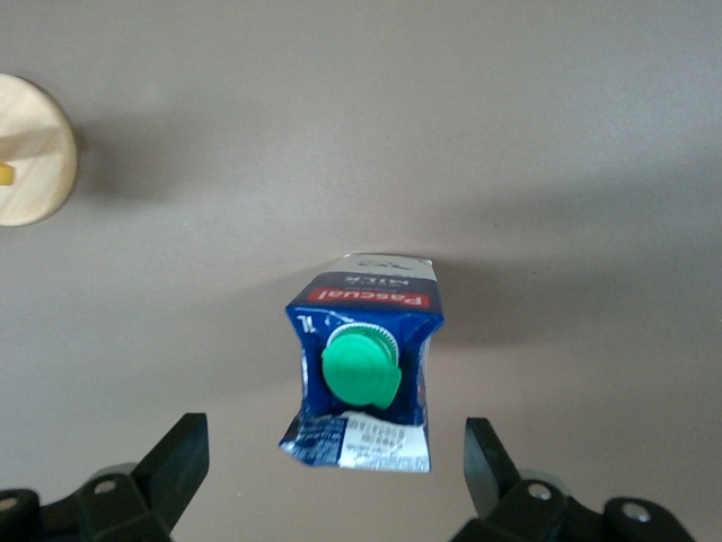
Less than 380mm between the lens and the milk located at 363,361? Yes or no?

Yes

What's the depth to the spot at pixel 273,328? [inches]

Depth: 15.7in.

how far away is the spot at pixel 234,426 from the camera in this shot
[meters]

Its depth is about 0.420m.

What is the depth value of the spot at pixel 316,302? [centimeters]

20.3cm.

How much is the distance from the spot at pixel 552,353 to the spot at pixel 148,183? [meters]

~0.385m

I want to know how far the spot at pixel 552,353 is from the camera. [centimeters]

Estimated at 37.6cm.

